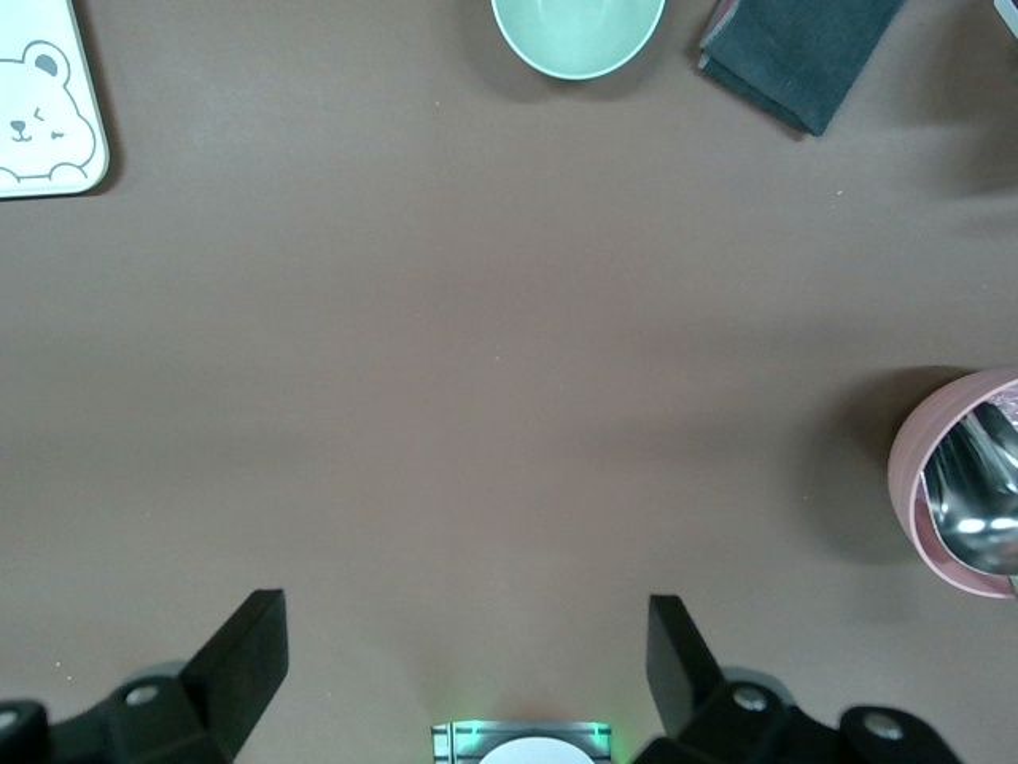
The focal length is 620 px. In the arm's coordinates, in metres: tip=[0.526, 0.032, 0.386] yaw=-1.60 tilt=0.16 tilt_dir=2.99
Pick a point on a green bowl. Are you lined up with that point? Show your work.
Green bowl: at (567, 38)
Where the gripper would land: (504, 332)
Gap right in the picture ≈ 0.050 m
Gap up in the picture ≈ 0.228 m
Picture right, in the arm's axes = (cos(yaw), sin(yaw)) = (cos(-1.60), sin(-1.60)) = (-0.029, -1.000)
Picture up, in the arm's axes = (-sin(yaw), cos(yaw)) = (1.000, -0.029)
Move = gap right × picture right + gap up × picture up = 0.050 × (-0.029, -1.000) + 0.228 × (1.000, -0.029) = (0.227, -0.057) m
Goal = tip + move = (0.526, 0.032) + (0.227, -0.057) = (0.753, -0.025) m
Distance to move = √(0.227² + (-0.057)²) = 0.234 m
Lined up (within 0.02 m)? 0.234 ≥ 0.02, so no
